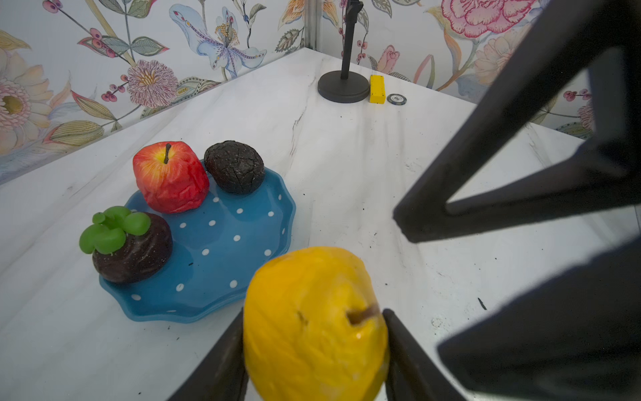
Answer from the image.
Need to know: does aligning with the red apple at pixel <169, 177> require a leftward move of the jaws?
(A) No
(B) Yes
(B)
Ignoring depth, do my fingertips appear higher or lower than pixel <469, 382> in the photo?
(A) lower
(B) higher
(B)
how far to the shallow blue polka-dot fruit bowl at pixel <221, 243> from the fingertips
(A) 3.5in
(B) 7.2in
(B)
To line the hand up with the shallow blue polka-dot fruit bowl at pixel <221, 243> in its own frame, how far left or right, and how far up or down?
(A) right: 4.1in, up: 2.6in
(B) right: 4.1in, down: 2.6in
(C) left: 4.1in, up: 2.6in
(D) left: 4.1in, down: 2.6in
(D)
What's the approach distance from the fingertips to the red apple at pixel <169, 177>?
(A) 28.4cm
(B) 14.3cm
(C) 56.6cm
(B)
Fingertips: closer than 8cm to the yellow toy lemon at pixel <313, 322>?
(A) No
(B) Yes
(B)
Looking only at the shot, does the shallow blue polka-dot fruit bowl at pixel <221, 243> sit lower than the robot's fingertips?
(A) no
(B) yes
(A)
